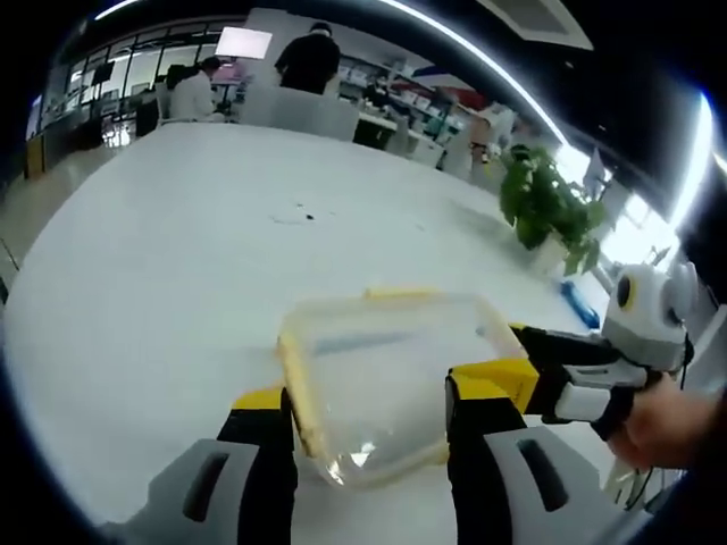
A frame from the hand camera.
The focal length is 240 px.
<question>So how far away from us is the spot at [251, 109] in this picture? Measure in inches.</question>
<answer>I'd say 24.6 inches.</answer>
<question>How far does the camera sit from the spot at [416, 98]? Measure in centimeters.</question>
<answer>It's about 399.2 centimeters away.</answer>
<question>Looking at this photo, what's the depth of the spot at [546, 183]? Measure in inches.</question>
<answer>16.6 inches, roughly.</answer>
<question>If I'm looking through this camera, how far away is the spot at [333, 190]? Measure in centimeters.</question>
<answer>I'd say 42.6 centimeters.</answer>
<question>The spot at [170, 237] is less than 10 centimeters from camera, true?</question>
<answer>No</answer>
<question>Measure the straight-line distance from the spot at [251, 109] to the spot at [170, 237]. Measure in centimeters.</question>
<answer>Estimated: 70.3 centimeters.</answer>
